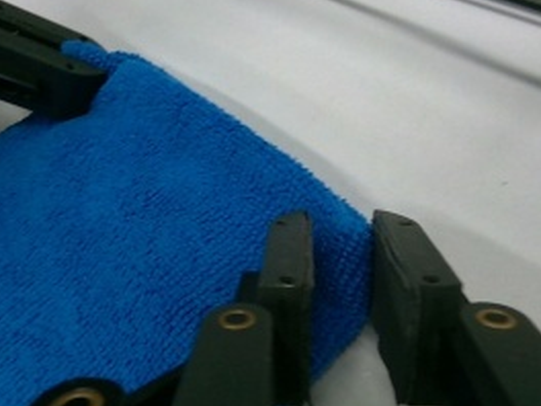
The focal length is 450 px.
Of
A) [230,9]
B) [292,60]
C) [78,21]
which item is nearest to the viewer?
[292,60]

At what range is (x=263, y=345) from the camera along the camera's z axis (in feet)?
0.200

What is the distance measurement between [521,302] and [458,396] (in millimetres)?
43

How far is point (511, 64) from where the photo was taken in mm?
132

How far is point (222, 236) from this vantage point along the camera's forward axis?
4.06 inches

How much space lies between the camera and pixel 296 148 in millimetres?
142

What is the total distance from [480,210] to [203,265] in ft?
0.234

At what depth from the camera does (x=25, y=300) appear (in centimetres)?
11.5

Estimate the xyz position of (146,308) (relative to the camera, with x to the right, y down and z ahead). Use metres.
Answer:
(-0.027, 0.023, 0.099)

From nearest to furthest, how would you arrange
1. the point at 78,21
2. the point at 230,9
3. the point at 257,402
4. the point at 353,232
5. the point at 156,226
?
the point at 257,402
the point at 353,232
the point at 156,226
the point at 230,9
the point at 78,21

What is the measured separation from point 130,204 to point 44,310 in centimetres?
3.4

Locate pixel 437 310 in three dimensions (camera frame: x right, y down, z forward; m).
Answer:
(0.026, 0.017, 0.068)

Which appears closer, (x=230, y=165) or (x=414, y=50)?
(x=230, y=165)

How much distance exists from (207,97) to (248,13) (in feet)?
0.148

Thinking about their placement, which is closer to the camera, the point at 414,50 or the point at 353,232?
the point at 353,232

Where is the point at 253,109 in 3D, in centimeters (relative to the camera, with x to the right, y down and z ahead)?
(-0.6, -3.2, 15.7)

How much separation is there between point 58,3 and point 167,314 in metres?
0.210

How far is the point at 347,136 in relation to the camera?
13.8 cm

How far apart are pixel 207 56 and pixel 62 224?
3.44 inches

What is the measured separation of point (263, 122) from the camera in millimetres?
152

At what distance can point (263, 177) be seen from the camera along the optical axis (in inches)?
4.25

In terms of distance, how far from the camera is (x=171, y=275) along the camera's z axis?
101mm

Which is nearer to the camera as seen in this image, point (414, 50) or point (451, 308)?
point (451, 308)
